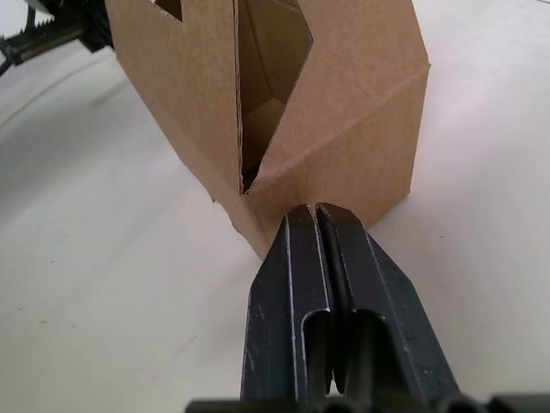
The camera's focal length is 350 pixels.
**Question:** how far is it the surface at column 342, row 180 to the surface at column 164, row 23
Use m. No need to be exact.
**Answer:** That's roughly 0.07 m.

**Question:** From the camera's point of view, is the surface at column 342, row 180 more than 0.2 m away?
**Answer:** No.

**Question:** How far off is the surface at column 179, row 103 from whoever took this picture in m? No need to be exact.
**Answer:** Somewhere near 0.10 m.

**Question:** What's the depth to the surface at column 164, row 23 in m? No need to be exact.
**Answer:** Estimated at 0.10 m.

**Question:** How far from the surface at column 394, row 59 is the surface at column 240, row 153 in m? No need to be exact.
**Answer:** Somewhere around 0.05 m.

**Question:** Depth to the surface at column 240, row 153, please. Use m. No need to be exact.
**Answer:** It's about 0.08 m away.

**Question:** distance camera the surface at column 394, row 59
Use m. No need to be exact.
**Answer:** Maybe 0.09 m.

